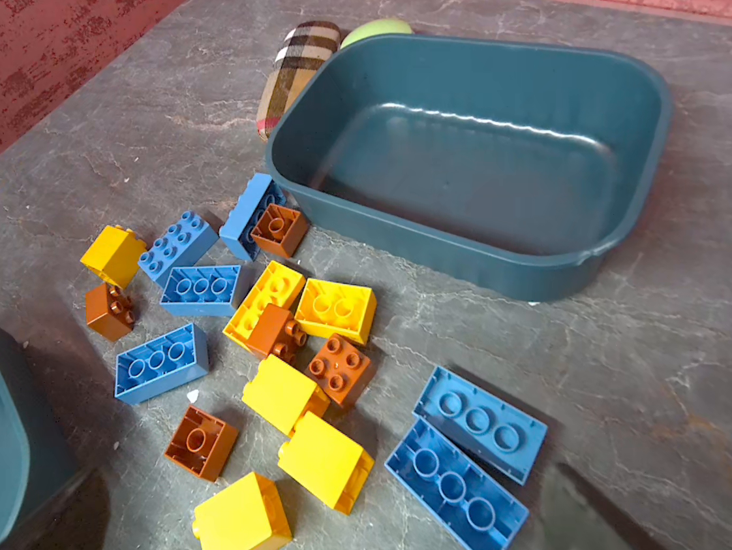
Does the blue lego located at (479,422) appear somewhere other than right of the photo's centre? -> no
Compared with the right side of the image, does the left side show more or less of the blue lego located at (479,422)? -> less
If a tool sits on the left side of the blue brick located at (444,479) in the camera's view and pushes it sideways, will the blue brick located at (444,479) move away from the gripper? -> yes
